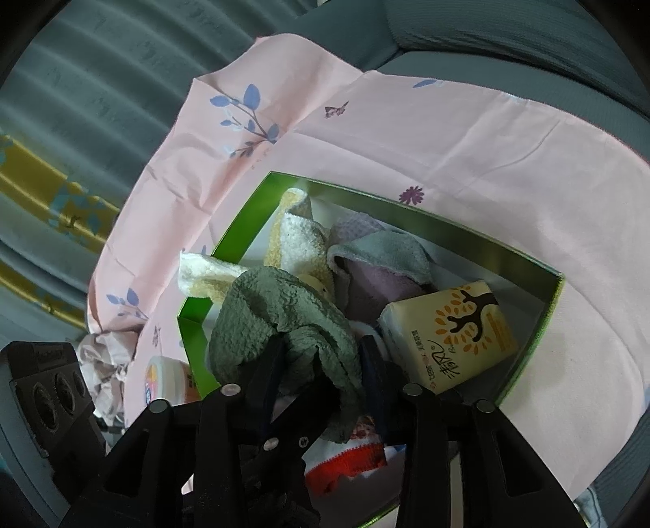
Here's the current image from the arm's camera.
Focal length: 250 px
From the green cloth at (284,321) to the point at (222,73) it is 59.0 centimeters.
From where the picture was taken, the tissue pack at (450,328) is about 11.0 centimeters away.
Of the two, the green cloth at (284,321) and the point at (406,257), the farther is the point at (406,257).
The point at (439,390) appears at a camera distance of 9.4 centimeters.
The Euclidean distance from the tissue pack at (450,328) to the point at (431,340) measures 1.3 centimeters.
